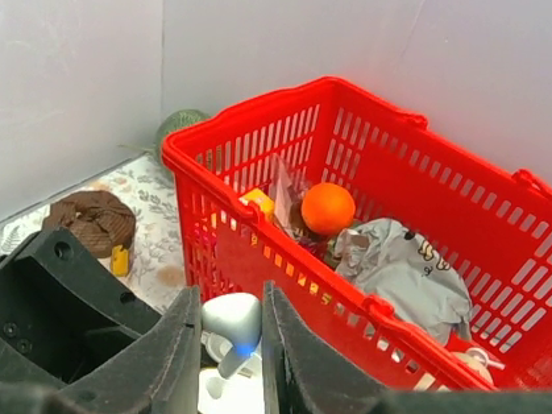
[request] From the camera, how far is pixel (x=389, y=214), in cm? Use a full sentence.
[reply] From the viewpoint of this photo, pixel (x=389, y=214) is 75.4 centimeters away.
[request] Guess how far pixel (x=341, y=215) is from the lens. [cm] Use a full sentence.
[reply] Along the camera's viewing axis, pixel (x=341, y=215) is 72.8 centimeters out.
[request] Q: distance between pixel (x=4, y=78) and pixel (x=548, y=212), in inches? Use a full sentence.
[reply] In the real scene, pixel (x=4, y=78) and pixel (x=548, y=212) are separated by 28.2 inches, point to point.
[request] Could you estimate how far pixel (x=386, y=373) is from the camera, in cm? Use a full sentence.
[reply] Relative to the camera, pixel (x=386, y=373) sits at a depth of 46.8 centimeters.
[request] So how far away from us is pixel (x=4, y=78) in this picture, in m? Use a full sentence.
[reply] Pixel (x=4, y=78) has a depth from the camera of 0.698 meters.
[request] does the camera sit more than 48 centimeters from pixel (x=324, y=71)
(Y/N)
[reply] Y
